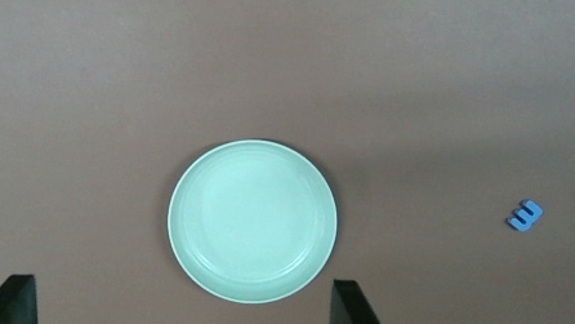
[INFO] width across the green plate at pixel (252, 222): 0.199 m
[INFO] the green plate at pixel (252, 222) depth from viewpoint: 0.610 m
